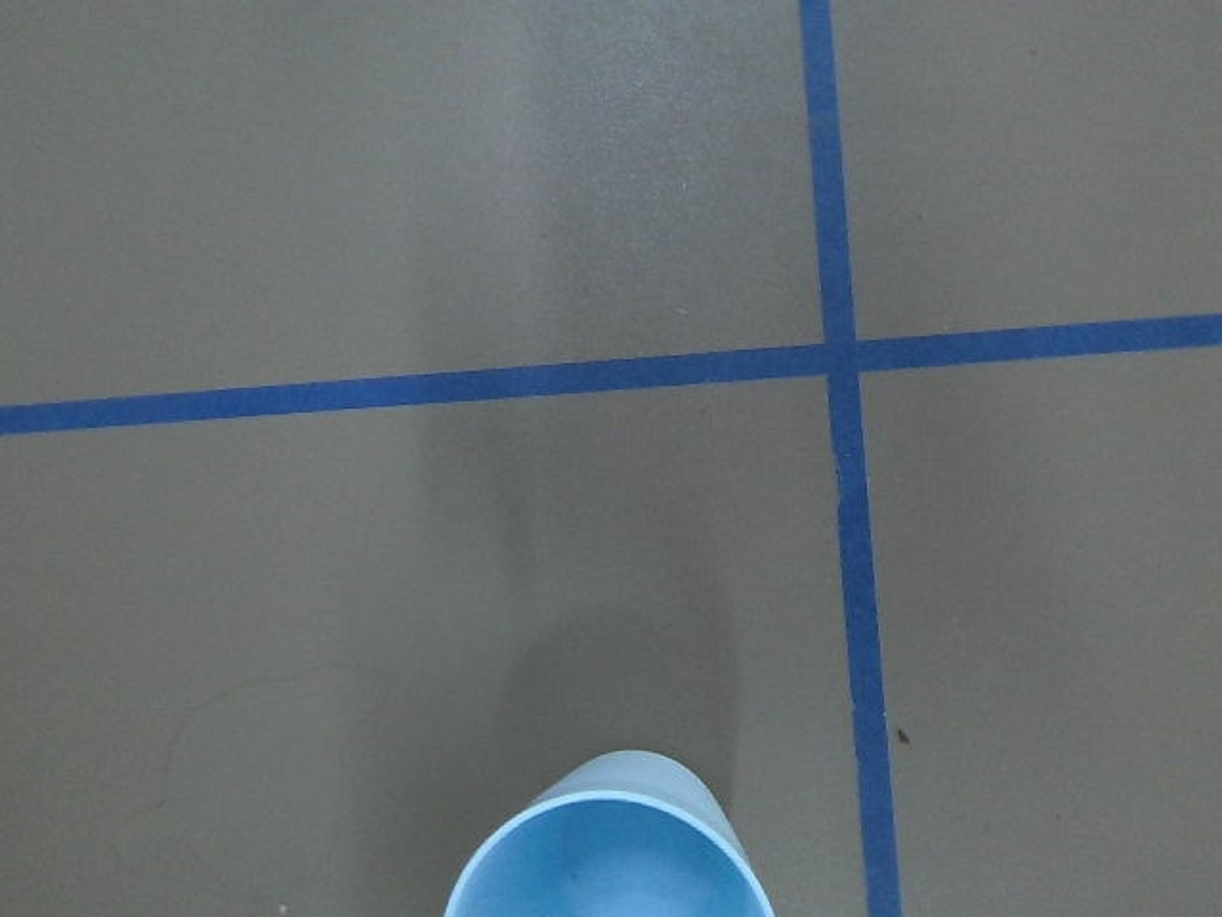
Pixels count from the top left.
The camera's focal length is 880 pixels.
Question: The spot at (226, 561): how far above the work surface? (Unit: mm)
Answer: 0 mm

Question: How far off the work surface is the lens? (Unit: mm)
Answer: 286 mm

